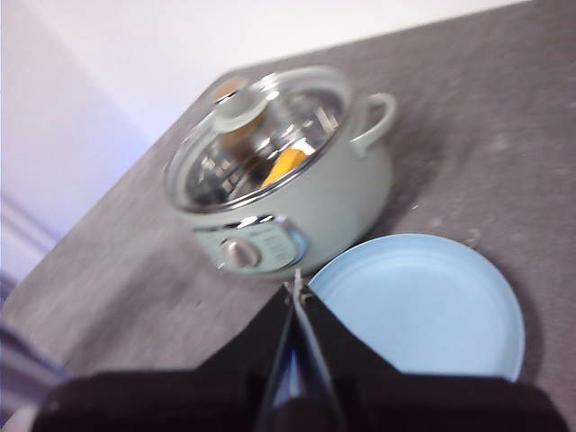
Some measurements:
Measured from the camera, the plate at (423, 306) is thirty-seven centimetres away.
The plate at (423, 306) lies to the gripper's right.
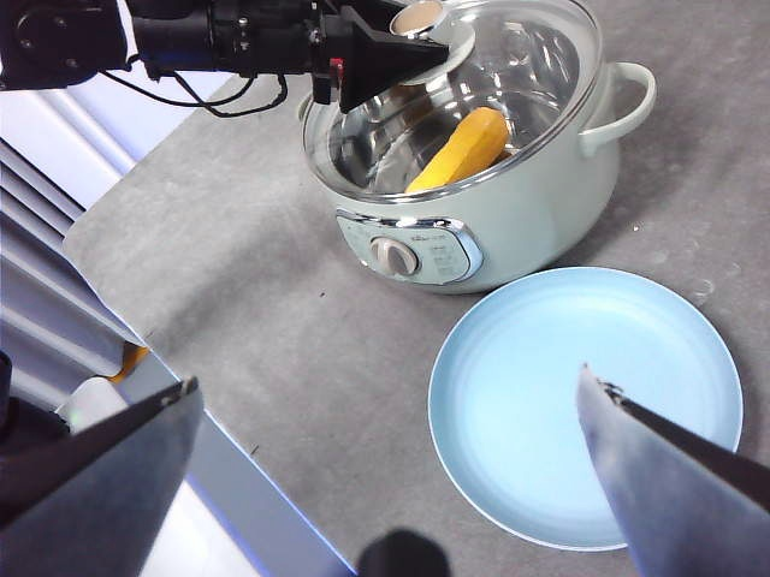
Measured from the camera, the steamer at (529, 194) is thirty-seven centimetres away.
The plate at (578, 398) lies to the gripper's right.
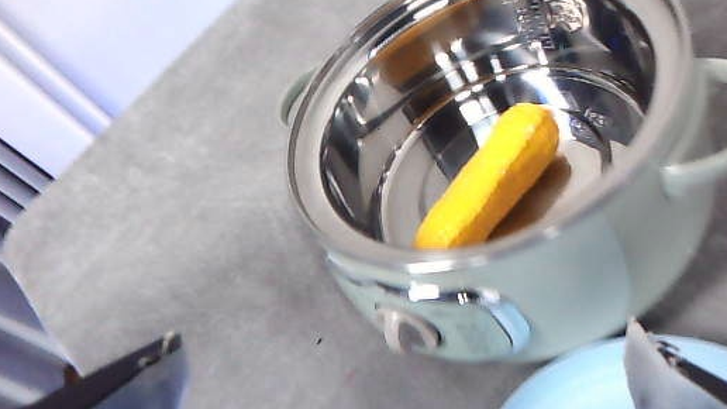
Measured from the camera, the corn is thirty-nine centimetres away.
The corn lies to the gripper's right.
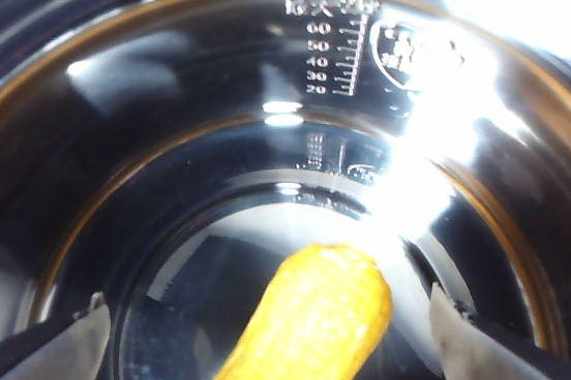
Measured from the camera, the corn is fourteen centimetres away.
